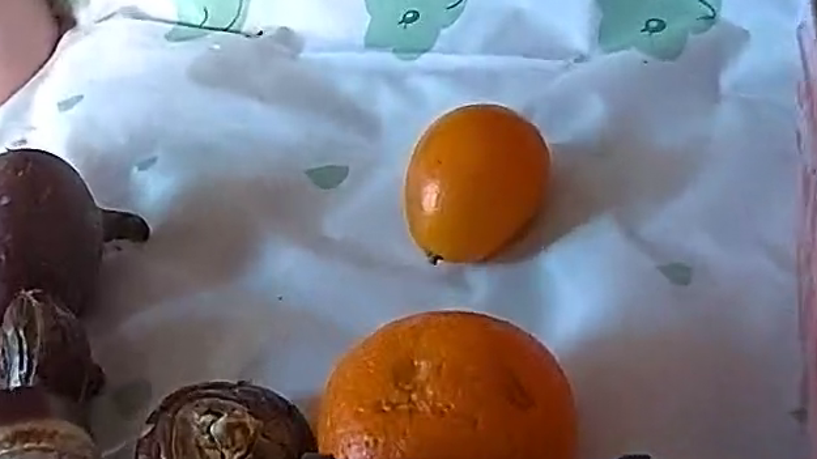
If the picture were mirrored top-to-bottom, would the small orange seen at (475, 182) then sit nearer the top edge than the large orange seen at (449, 430)? Answer: No.
Does the large orange seen at (449, 430) fall short of being as far from the camera as the small orange seen at (475, 182)? Answer: Yes.
